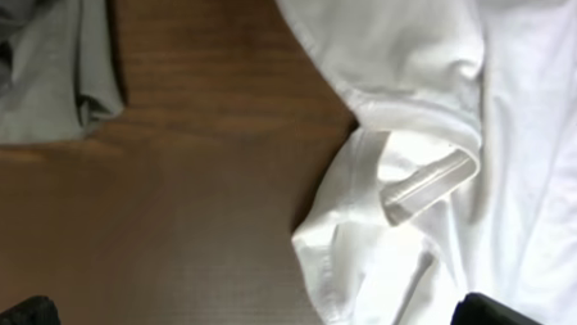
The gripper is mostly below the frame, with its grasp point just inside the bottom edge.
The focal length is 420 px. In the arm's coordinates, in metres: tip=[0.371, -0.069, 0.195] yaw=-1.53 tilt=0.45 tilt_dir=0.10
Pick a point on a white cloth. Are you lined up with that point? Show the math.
White cloth: at (480, 39)
Spot straight below the gripper: (263, 213)
Offset right in the picture ~ 0.134 m
Offset up in the picture ~ 0.114 m
Picture right, in the arm's axes = (cos(yaw), sin(yaw)) = (cos(-1.53), sin(-1.53)) = (0.041, -0.999)
Picture up, in the arm's axes = (-sin(yaw), cos(yaw)) = (0.999, 0.041)
Move = offset right * picture right + offset up * picture up = 0.134 * (0.041, -0.999) + 0.114 * (0.999, 0.041) = (0.119, -0.129) m
Goal = tip + move = (0.371, -0.069) + (0.119, -0.129) = (0.490, -0.198) m
Distance to move = sqrt(0.119**2 + (-0.129)**2) = 0.176 m
Lined up (within 0.02 m)? 0.176 >= 0.02, so no
